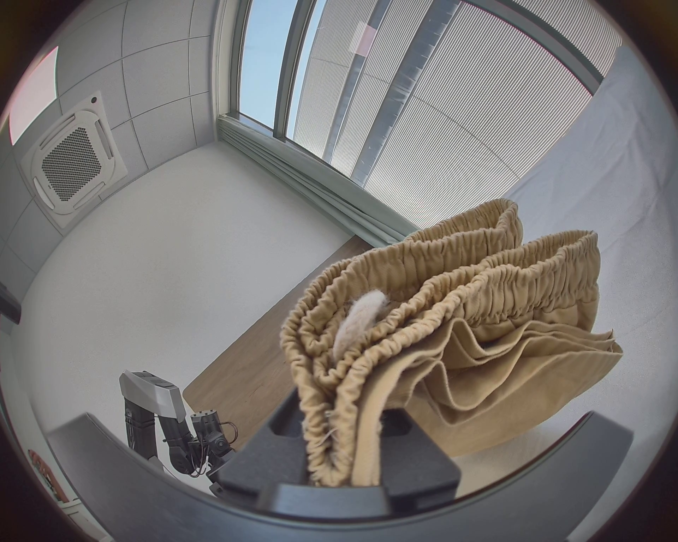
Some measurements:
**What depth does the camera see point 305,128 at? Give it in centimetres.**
121.9 centimetres

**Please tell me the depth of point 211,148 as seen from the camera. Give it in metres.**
1.577 metres

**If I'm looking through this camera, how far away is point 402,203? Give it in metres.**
1.072 metres

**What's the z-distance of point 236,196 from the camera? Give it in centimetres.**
130.8 centimetres

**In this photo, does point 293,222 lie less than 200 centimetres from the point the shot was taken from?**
Yes

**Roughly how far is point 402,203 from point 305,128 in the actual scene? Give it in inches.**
38.6 inches

